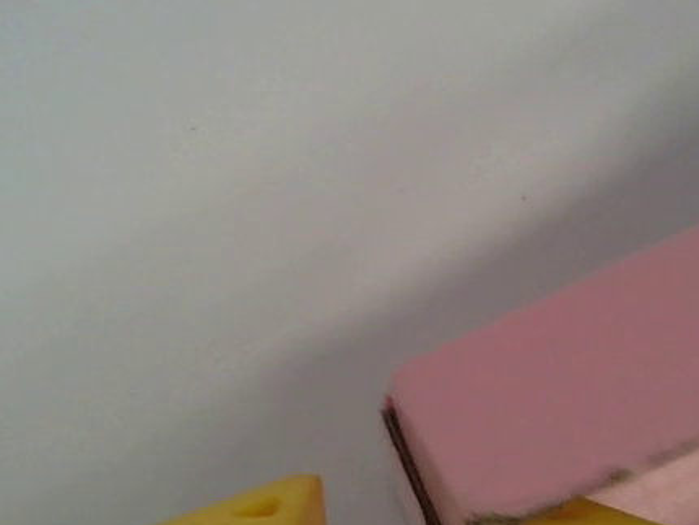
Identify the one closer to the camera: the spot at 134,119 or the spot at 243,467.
The spot at 243,467 is nearer the lens.
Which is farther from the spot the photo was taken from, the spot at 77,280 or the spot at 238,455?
the spot at 77,280
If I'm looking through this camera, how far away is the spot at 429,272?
Its depth is about 22.4 centimeters.
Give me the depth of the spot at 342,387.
20.8 centimeters or so.
